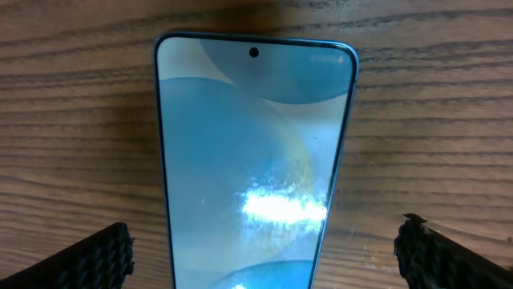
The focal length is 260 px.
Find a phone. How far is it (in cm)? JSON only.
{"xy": [255, 92], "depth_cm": 10.4}
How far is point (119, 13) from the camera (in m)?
0.099
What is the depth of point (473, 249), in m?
0.133
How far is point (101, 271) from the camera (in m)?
0.071
